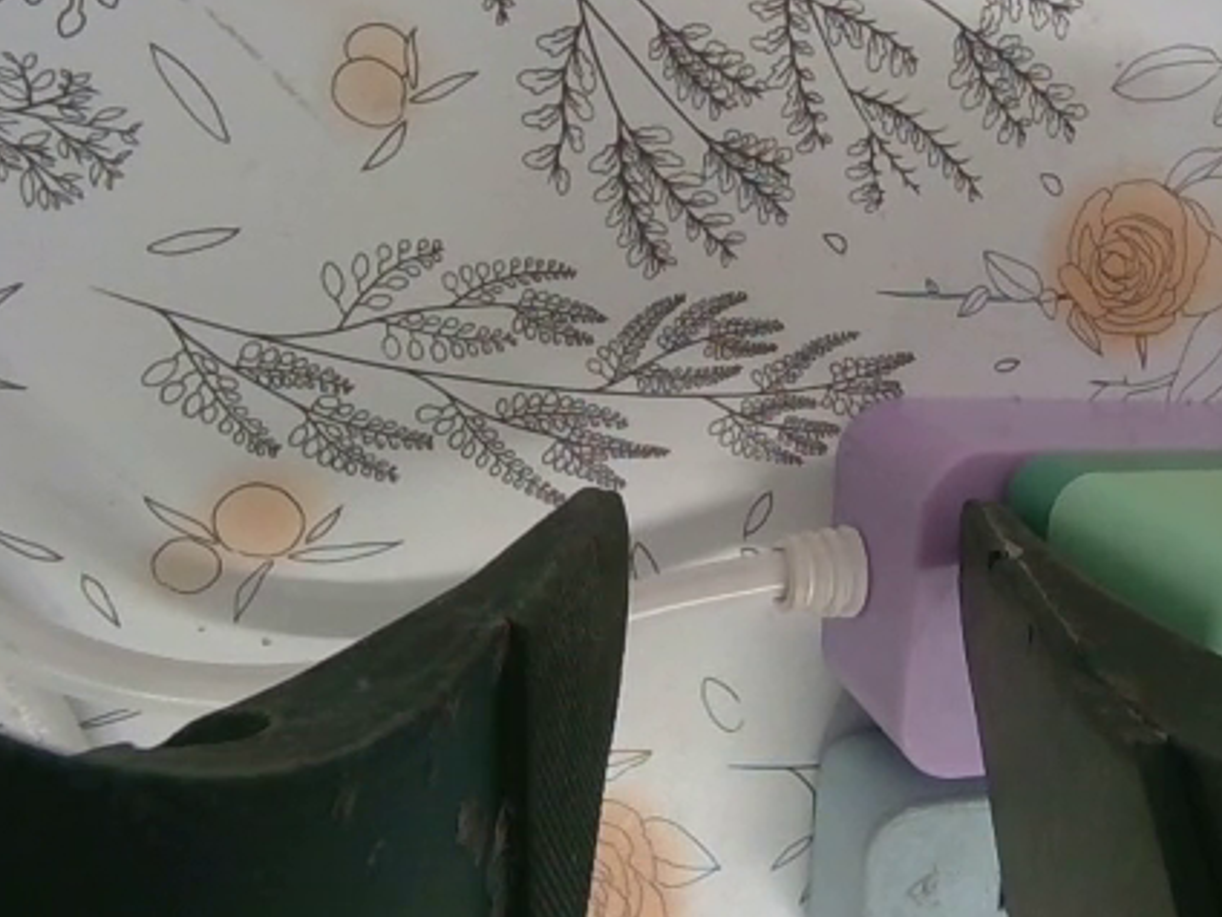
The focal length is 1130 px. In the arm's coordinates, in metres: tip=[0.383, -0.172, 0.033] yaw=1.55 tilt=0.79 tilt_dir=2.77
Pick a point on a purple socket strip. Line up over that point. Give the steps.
Purple socket strip: pixel (920, 459)
Where the gripper would land: (733, 475)
Offset right in the image ≈ 0.019 m
Offset up in the image ≈ 0.006 m
Image right, in the arm's axes = (cos(yaw), sin(yaw)) = (cos(1.55), sin(1.55)) = (0.021, 1.000)
Image up, in the arm's axes = (-sin(yaw), cos(yaw)) = (-1.000, 0.021)
Move = offset right × image right + offset up × image up = 0.019 × (0.021, 1.000) + 0.006 × (-1.000, 0.021) = (-0.006, 0.019) m
Target = tip + move = (0.383, -0.172) + (-0.006, 0.019) = (0.377, -0.153) m
Distance to move = √((-0.006)² + 0.019²) = 0.01992 m
Lined up before the move (within 0.02 m)? 0.01992 < 0.02, so yes
